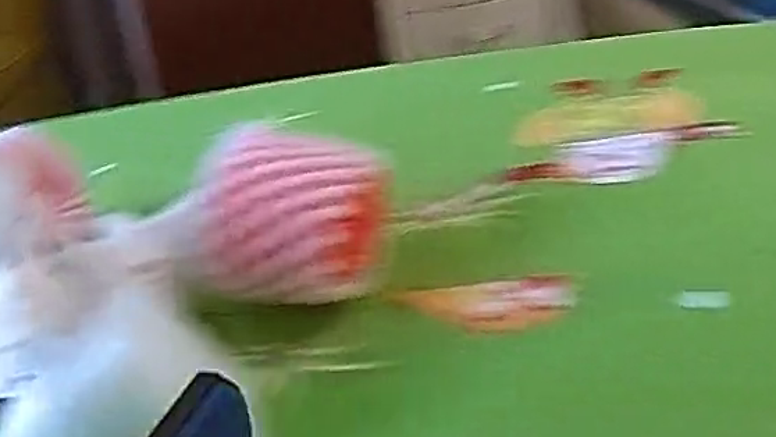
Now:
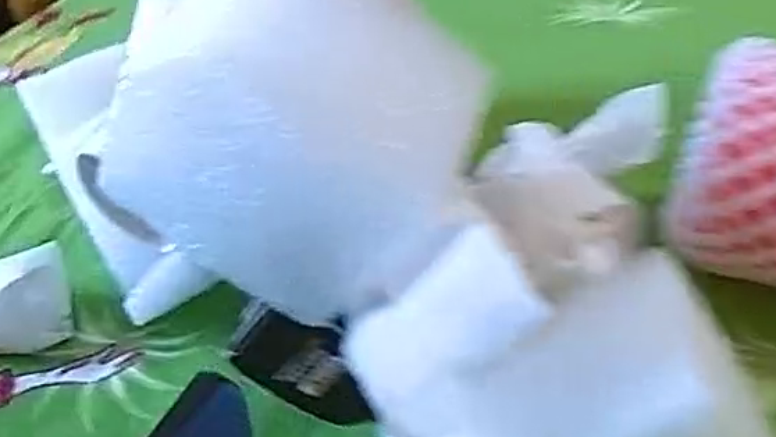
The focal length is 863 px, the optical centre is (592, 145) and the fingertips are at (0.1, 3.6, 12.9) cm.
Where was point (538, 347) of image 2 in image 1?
[56, 363]
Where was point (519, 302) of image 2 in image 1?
[32, 335]
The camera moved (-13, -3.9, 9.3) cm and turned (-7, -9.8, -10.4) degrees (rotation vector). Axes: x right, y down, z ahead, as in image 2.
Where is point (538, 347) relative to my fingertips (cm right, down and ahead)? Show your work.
In image 1: (56, 363)
Lens distortion: too large to triangulate
Estimated depth: about 18.7 cm
Right of the camera = (x - centre x) * depth / focal length = (538 - 592) * 18.7 / 863 = -1.2 cm
Down from the camera = (y - centre y) * depth / focal length = (347 - 145) * 18.7 / 863 = 4.4 cm
From the fingertips = (right, down, depth) - fingertips = (-1.2, 4.4, 18.7) - (0.1, 3.6, 12.9) = (-1.3, 0.8, 5.8) cm
Would the fingertips close on that exact spot? no
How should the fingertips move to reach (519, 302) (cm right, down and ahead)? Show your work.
In image 1: (32, 335)
Lens distortion: too large to triangulate
Estimated depth: about 15.4 cm
Right of the camera = (x - centre x) * depth / focal length = (519 - 592) * 15.4 / 863 = -1.3 cm
Down from the camera = (y - centre y) * depth / focal length = (302 - 145) * 15.4 / 863 = 2.8 cm
From the fingertips = (right, down, depth) - fingertips = (-1.3, 2.8, 15.4) - (0.1, 3.6, 12.9) = (-1.4, -0.8, 2.5) cm
Would the fingertips close on that exact spot? no
